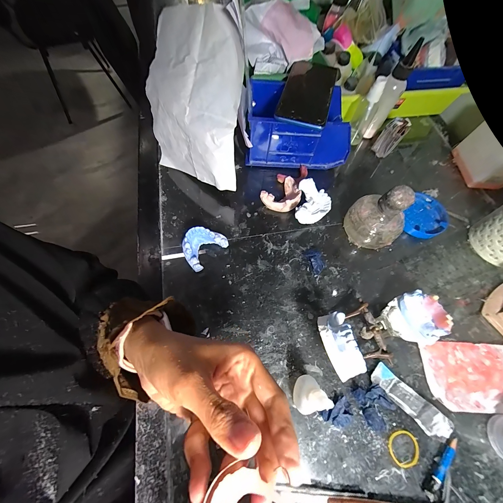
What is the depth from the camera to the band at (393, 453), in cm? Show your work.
Edge pixels: (403, 429), (403, 468)
True size across the line of sight ≈ 4.2 cm
Apparent size = 468 - 429 = 39 px
Focal length ≈ 230 px
Distance from the camera = focal length * true size / apparent size = 230 * 4.2 / 39 = 24.8 cm
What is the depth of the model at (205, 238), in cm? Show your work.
Edge pixels: (190, 267), (225, 236)
True size across the line of sight ≈ 6.4 cm
Apparent size = sqrt((225 - 190)^2 + (267 - 236)^2) = 47 px
Distance from the camera = focal length * true size / apparent size = 230 * 6.4 / 47 = 31.3 cm
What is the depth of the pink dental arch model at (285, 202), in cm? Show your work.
Edge pixels: (262, 203), (297, 184)
True size across the line of sight ≈ 6.3 cm
Apparent size = sqrt((297 - 262)^2 + (203 - 184)^2) = 40 px
Distance from the camera = focal length * true size / apparent size = 230 * 6.3 / 40 = 36.2 cm
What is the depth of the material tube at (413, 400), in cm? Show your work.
Edge pixels: (373, 370), (449, 436)
True size across the line of sight ≈ 11.4 cm
Apparent size = sqrt((449 - 373)^2 + (436 - 370)^2) = 101 px
Distance from the camera = focal length * true size / apparent size = 230 * 11.4 / 101 = 26.0 cm
